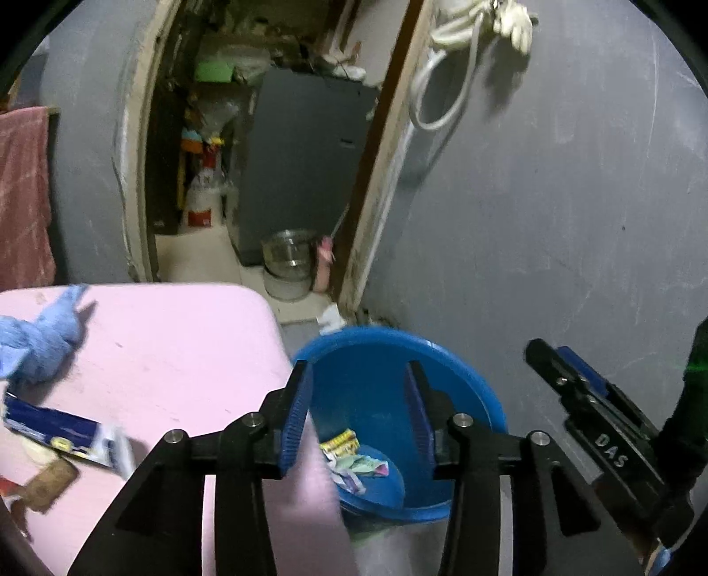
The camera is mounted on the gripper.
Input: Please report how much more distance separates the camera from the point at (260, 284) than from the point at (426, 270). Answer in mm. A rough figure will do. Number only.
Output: 267
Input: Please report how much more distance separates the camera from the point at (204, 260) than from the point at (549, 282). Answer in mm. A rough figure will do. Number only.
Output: 649
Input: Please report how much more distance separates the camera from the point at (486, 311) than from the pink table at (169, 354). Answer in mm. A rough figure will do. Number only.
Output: 468
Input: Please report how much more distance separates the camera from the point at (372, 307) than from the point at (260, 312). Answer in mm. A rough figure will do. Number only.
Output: 832
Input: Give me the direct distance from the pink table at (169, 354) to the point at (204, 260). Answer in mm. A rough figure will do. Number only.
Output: 1134
